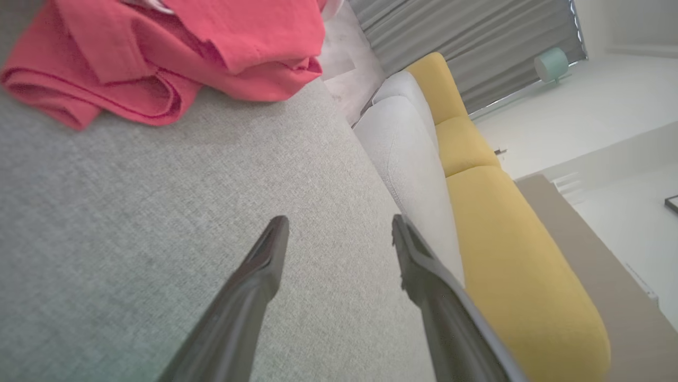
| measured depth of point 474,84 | 10.5 feet |
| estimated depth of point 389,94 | 5.4 feet |
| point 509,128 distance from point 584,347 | 7.6 feet |
